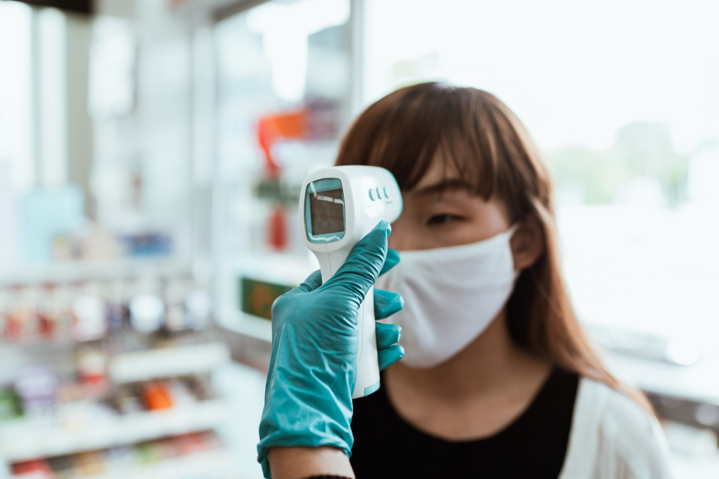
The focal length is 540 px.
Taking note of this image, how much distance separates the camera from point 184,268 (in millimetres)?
2871

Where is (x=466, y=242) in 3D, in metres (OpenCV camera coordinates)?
(0.21, 0.01, 1.06)

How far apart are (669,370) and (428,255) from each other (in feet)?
4.24

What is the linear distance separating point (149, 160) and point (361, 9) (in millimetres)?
1774

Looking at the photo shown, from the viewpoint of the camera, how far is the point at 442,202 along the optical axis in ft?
3.34

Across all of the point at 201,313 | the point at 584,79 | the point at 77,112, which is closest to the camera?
the point at 584,79

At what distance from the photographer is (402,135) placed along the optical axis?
102 cm

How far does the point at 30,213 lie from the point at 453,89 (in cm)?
247

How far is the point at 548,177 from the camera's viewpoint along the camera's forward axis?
3.82 feet

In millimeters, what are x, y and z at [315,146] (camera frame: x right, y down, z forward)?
(-243, -515, 2969)

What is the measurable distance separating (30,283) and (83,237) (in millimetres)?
325

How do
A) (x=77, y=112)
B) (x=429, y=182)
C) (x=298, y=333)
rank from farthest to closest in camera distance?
(x=77, y=112)
(x=429, y=182)
(x=298, y=333)

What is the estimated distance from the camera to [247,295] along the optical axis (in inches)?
137

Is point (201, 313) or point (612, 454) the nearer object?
point (612, 454)

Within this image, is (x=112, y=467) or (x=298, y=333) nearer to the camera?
(x=298, y=333)

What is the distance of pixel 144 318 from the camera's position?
8.62 ft

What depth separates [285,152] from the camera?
10.5 ft

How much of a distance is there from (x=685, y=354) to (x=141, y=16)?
3.52 meters

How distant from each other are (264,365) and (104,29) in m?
2.46

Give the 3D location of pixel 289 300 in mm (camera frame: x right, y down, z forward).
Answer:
(-96, 84, 743)

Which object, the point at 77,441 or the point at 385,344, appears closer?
the point at 385,344

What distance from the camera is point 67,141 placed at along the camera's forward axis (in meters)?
4.02

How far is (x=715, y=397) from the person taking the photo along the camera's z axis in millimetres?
1688
